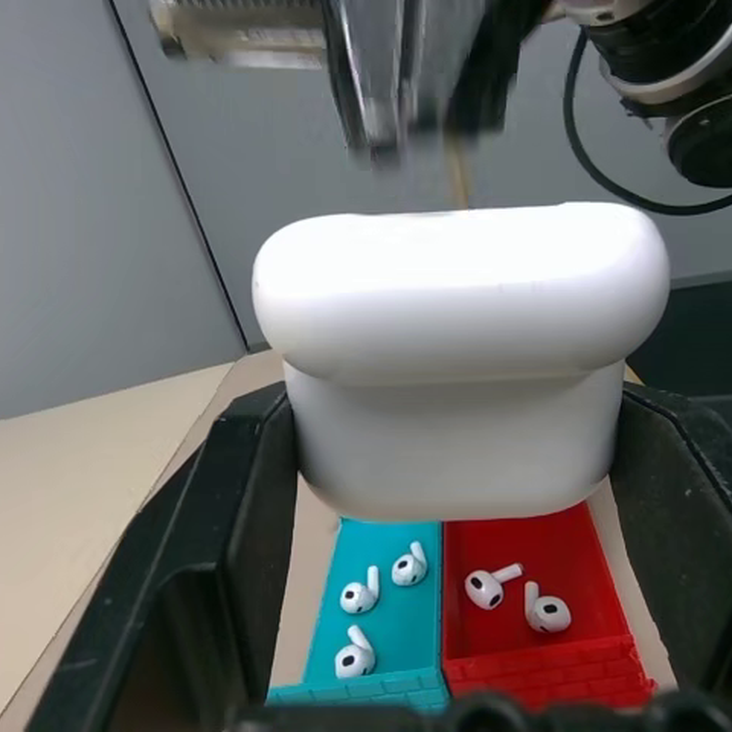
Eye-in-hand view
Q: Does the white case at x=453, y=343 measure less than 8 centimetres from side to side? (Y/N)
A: Y
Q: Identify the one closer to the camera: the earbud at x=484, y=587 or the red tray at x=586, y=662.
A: The red tray
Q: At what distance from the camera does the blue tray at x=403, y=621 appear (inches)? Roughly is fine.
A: 11 inches
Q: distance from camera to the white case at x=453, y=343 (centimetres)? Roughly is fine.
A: 7 centimetres
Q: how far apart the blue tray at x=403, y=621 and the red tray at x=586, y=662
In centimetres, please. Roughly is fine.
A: 10 centimetres
